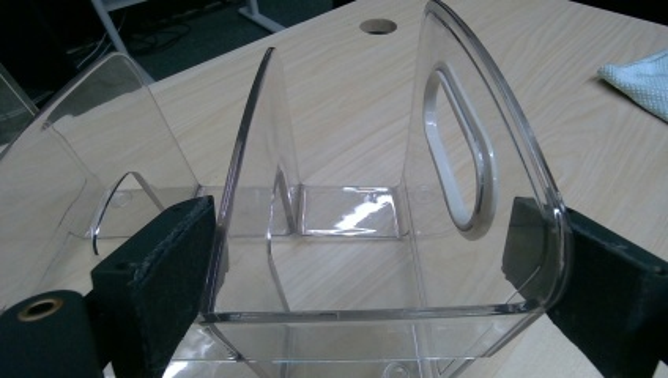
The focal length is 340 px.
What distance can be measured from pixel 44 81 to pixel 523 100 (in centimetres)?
172.5

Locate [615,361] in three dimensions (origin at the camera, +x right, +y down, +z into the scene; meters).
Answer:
(0.055, 0.034, 0.067)

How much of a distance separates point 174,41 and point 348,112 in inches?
77.12

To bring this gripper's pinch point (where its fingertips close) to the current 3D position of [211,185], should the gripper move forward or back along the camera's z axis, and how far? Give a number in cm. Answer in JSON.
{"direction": "forward", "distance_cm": 16.7}

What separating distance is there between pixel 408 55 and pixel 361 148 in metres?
0.17

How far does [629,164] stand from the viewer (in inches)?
10.95

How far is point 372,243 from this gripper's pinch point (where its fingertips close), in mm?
131

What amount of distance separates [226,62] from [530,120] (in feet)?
1.11

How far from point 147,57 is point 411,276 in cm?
202.6

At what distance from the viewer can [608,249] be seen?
0.220 feet

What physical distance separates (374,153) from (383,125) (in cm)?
4.0

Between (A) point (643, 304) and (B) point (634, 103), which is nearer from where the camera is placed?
(A) point (643, 304)

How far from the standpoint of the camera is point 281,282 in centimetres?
22.3

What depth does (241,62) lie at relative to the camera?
0.41m

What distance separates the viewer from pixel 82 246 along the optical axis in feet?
0.80

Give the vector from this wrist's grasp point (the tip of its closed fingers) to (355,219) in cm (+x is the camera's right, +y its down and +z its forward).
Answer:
(0.6, 1.5, 13.9)

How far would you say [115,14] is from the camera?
1.79m

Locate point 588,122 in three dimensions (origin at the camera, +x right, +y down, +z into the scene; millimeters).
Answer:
(236, -63, 315)

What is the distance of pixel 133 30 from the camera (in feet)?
6.23

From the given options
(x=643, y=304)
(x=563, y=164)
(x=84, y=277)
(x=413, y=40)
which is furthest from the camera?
(x=413, y=40)

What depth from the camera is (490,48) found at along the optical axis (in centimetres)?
40.9

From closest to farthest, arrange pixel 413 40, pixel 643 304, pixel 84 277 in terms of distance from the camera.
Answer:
pixel 643 304 < pixel 84 277 < pixel 413 40

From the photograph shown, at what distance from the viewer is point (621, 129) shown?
0.31 metres

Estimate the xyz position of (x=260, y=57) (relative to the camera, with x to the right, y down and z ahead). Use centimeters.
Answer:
(-8.9, -16.1, 41.5)

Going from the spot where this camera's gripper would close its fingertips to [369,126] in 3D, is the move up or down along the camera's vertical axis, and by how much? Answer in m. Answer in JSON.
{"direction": "up", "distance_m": 0.066}

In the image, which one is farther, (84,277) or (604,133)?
(604,133)
